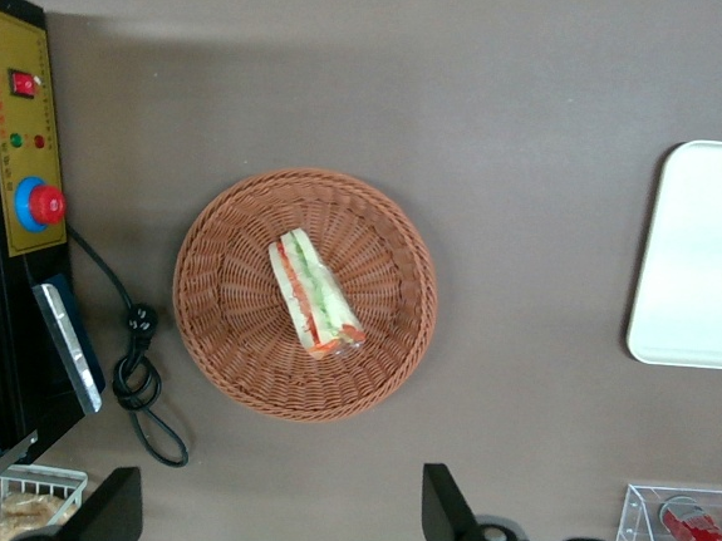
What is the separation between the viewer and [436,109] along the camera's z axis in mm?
546

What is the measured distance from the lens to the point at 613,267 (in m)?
0.581

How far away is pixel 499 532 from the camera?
102 mm

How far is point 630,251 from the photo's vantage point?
57.7cm

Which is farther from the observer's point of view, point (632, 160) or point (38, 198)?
point (632, 160)

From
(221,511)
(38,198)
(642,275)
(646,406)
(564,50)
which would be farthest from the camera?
(221,511)

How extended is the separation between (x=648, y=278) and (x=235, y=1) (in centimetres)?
56.4

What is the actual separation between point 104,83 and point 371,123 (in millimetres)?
303

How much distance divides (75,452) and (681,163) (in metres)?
0.837

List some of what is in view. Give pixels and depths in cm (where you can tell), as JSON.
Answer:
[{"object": "black cable", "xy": [142, 374]}, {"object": "basket", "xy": [217, 337], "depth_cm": 57.9}]

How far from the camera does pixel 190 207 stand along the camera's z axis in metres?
0.573

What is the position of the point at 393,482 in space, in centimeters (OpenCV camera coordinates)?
(4.4, 28.5, 64.7)

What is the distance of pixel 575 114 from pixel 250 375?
479 millimetres

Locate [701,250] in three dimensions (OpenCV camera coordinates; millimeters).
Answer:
(397, -23, 572)

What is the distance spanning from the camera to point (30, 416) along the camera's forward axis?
1.655 ft

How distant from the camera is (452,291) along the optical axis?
0.591 m

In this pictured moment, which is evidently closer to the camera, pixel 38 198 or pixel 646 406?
pixel 38 198

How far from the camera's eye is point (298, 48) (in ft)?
1.753
